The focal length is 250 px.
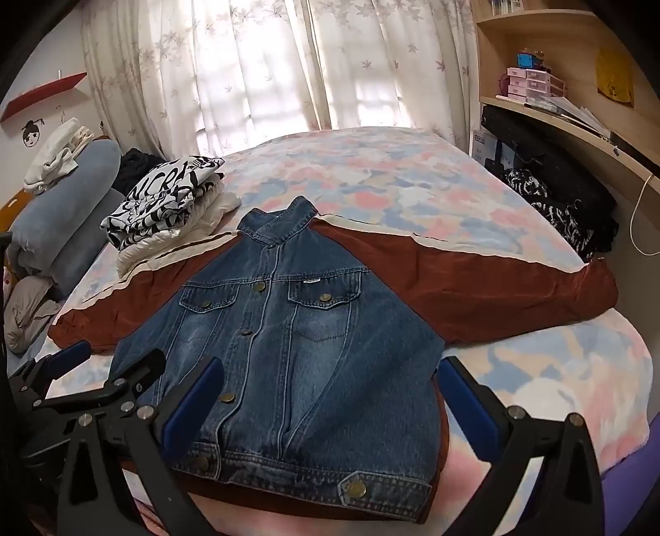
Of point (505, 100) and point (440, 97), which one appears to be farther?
point (440, 97)

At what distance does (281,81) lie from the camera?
1.01 metres

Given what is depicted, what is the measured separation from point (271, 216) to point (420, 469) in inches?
21.67

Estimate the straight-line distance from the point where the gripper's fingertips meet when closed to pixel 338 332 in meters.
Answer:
0.20

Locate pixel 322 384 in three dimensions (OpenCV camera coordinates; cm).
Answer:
(-1.0, 11.5, 27.1)

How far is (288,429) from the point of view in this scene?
0.22 m

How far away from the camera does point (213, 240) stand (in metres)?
0.53

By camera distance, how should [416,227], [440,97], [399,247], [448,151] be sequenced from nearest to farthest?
[399,247] < [416,227] < [448,151] < [440,97]

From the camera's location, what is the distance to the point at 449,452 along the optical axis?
0.19m

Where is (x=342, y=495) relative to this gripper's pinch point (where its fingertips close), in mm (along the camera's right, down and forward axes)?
(8, 137, 23)

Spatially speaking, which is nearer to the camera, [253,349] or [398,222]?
[253,349]

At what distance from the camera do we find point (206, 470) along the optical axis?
0.17 metres

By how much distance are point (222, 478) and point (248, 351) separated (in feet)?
0.56

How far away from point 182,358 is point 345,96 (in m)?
1.42

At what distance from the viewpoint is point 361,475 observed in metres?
0.17

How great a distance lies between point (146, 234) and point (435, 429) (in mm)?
629

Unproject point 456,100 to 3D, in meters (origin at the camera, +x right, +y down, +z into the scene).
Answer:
(0.633, -0.928, 0.907)

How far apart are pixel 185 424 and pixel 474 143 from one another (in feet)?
5.14

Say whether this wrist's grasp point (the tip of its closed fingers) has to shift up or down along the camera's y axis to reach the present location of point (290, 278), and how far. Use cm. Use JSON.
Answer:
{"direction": "up", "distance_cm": 4.4}

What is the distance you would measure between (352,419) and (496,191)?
0.66 m

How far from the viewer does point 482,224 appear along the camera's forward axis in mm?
459

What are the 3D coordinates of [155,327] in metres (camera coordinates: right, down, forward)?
(-0.301, 0.075, 0.351)

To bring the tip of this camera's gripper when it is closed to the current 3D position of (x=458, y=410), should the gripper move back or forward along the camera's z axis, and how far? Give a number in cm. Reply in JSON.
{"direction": "back", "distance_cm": 4.5}

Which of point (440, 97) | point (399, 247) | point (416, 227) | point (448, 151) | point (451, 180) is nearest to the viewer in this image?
point (399, 247)

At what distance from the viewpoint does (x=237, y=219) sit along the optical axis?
61.1 centimetres

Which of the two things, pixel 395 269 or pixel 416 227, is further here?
pixel 416 227

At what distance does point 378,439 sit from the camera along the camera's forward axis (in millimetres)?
195
